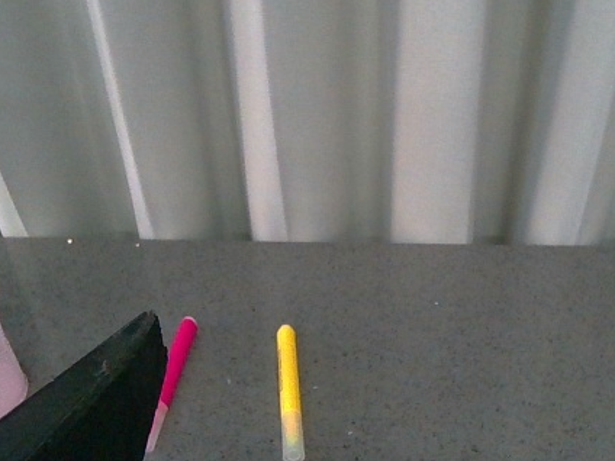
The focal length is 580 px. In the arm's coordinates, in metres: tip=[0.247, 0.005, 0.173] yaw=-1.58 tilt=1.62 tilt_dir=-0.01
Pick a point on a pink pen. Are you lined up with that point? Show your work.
Pink pen: at (187, 329)
Where the gripper would land if it went straight down: below the image
Error right in the image ≈ -0.156 m
Error up in the image ≈ 0.325 m
Image right, in the arm's axes = (cos(yaw), sin(yaw)) = (cos(-1.58), sin(-1.58)) = (-0.009, -1.000)
Image up, in the arm's axes = (-sin(yaw), cos(yaw)) = (1.000, -0.009)
Move = error right × image right + error up × image up = -0.156 × (-0.009, -1.000) + 0.325 × (1.000, -0.009) = (0.326, 0.153) m
Target = tip + move = (0.247, 0.005) + (0.326, 0.153) = (0.573, 0.158) m
Distance to move = √(0.326² + 0.153²) = 0.360 m
Lined up (within 0.02 m)? 0.360 ≥ 0.02, so no
